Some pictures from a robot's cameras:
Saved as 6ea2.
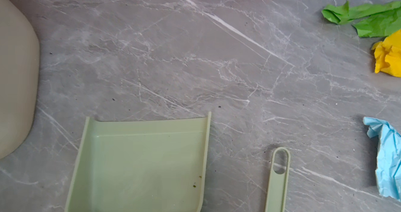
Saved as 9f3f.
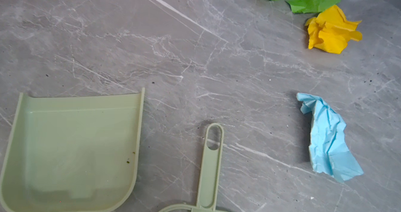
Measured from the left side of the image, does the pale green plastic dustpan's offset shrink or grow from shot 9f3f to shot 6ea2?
grow
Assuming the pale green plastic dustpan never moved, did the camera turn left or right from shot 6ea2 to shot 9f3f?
right
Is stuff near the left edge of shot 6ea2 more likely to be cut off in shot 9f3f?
yes
